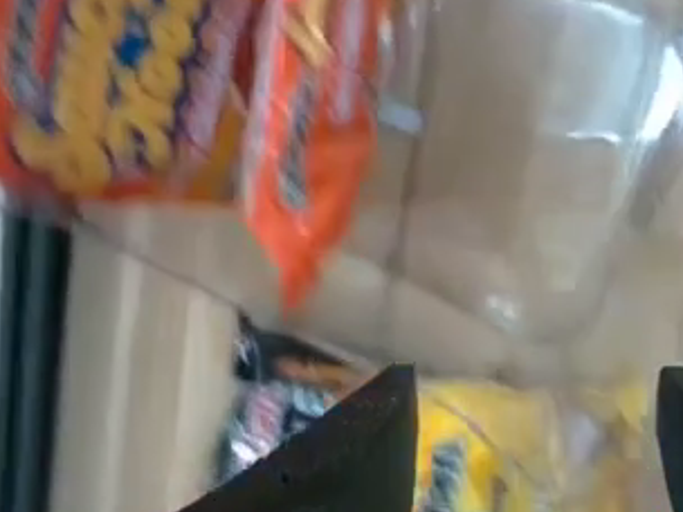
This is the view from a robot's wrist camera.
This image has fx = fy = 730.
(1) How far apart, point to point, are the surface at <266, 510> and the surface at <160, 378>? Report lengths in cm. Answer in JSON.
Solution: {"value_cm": 28.7}
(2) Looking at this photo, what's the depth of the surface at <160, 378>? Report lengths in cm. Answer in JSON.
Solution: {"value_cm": 34.2}
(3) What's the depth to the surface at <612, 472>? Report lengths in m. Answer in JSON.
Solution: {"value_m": 0.278}
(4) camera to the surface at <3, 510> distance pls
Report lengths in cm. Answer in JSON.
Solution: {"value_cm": 36.5}
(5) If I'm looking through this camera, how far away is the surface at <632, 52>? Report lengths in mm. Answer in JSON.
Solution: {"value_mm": 275}
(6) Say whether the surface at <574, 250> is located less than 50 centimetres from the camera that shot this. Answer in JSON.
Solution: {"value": true}
